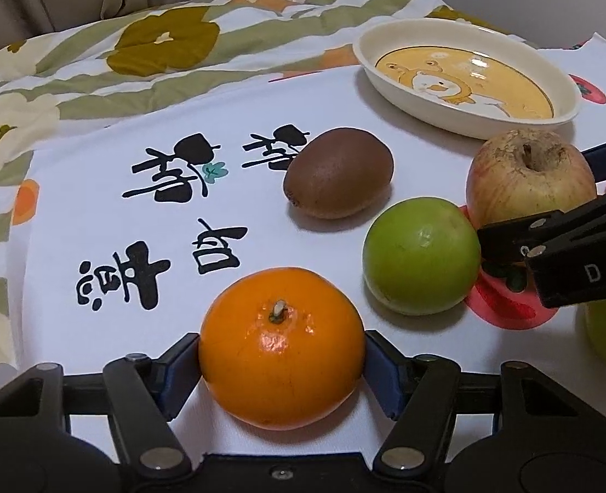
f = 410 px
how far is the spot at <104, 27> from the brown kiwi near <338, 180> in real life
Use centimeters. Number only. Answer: 97.4
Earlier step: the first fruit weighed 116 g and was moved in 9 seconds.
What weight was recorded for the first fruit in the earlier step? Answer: The first fruit weighed 116 g.
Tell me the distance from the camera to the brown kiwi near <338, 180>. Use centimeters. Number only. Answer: 20.3
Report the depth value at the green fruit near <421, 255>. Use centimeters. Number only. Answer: 15.6
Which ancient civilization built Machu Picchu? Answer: The Inca
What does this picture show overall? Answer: A black gripper holds an orange fruit over a white cloth with black Chinese characters, with other fruits, a shallow bowl and part of a second black gripper nearby.
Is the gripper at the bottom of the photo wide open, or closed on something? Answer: Closed on an orange fruit
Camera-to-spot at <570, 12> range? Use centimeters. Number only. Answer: 76.1
